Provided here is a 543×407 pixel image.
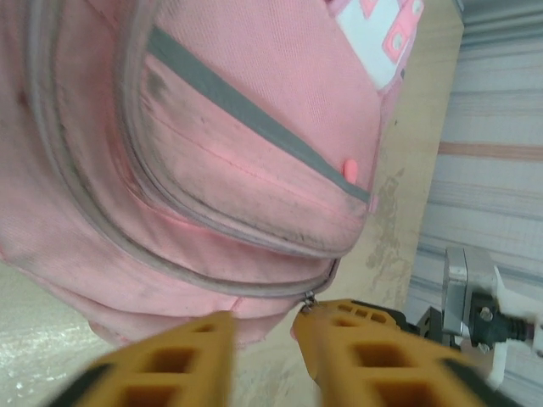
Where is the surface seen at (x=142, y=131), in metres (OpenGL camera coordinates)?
(-0.045, 0.025, -0.118)

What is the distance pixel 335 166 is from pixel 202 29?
12.8cm

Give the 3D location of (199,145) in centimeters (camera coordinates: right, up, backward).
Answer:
(-2.9, 2.4, -13.9)

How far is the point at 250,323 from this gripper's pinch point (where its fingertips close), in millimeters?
119

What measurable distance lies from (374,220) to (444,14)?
379mm

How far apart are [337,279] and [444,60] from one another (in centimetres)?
45.5

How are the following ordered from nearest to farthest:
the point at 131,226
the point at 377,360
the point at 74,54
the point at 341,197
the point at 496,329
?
the point at 377,360
the point at 74,54
the point at 131,226
the point at 496,329
the point at 341,197

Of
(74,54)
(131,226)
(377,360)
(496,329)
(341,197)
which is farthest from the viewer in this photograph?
(341,197)

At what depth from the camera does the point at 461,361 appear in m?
0.063

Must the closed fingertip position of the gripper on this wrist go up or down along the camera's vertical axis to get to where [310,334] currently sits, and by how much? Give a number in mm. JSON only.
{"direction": "down", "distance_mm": 53}

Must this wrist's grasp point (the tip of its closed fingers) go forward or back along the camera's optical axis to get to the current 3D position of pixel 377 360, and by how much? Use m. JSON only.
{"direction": "back", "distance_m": 0.020}

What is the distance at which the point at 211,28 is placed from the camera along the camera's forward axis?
13.5cm

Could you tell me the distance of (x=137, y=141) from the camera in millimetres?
117

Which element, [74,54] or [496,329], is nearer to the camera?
[74,54]

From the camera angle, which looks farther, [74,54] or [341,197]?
[341,197]

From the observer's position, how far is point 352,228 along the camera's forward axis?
9.78 inches

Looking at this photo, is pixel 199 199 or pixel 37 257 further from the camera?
pixel 199 199

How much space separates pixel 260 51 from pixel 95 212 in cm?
10.3

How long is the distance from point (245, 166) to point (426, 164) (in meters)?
0.560

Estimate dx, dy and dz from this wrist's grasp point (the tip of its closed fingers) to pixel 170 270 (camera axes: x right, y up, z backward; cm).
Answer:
(-4.2, 0.4, -4.8)

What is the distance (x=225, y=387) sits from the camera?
79 millimetres

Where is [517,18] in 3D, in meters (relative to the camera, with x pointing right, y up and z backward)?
(0.480, 0.352, -0.629)

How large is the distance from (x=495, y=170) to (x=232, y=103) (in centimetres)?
66.9

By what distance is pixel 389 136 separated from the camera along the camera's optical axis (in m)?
0.487

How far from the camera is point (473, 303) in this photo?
17.0cm

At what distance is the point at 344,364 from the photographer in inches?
2.46

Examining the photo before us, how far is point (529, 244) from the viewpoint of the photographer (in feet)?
1.945
